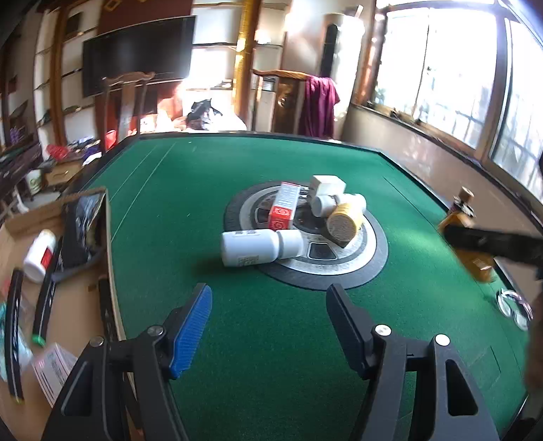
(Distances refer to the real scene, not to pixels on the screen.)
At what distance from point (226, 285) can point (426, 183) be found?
2.039 feet

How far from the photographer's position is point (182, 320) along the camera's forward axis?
78 millimetres

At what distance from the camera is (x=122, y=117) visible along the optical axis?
0.763 meters

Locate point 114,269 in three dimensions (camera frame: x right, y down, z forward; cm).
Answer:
(-16.9, 5.0, 18.5)

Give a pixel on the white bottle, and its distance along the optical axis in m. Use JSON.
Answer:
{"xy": [261, 247], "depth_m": 0.202}

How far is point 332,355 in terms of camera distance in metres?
0.150

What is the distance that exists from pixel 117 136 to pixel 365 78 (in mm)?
2049

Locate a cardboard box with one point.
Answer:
(69, 303)

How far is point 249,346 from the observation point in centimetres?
15.1

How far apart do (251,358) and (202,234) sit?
155 mm

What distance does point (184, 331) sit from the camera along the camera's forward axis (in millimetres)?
73

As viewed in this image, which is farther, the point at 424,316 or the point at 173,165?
the point at 173,165

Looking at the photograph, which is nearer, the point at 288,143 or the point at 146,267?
the point at 146,267

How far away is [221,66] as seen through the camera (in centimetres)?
168.2

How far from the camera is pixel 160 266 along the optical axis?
201mm

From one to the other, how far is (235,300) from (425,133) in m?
1.600

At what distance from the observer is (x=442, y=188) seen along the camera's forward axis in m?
1.083

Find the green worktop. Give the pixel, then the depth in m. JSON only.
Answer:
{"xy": [270, 345], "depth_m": 0.153}

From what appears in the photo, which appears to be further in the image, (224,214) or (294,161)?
(294,161)

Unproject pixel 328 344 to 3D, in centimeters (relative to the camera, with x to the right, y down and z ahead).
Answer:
(4.9, 10.4, 15.9)
